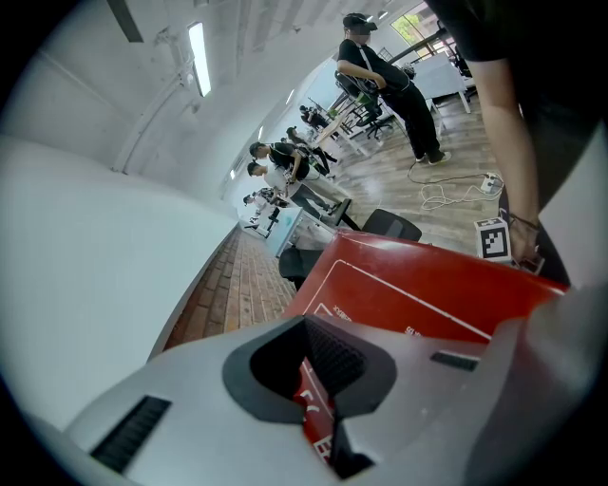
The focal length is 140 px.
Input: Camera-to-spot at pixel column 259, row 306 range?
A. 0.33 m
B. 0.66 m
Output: B
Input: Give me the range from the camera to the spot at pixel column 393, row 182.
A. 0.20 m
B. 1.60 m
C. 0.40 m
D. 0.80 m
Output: B
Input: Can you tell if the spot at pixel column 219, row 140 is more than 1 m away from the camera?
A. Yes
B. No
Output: A
